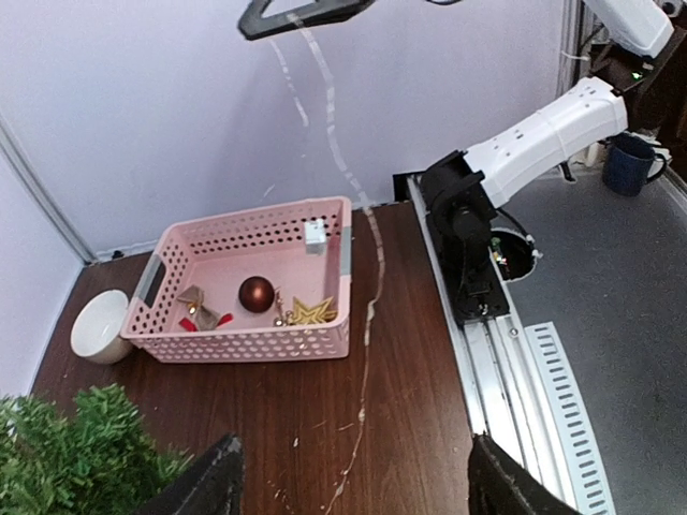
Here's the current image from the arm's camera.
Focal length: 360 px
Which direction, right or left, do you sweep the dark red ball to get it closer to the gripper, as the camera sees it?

right

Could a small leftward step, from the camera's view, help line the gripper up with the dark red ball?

yes

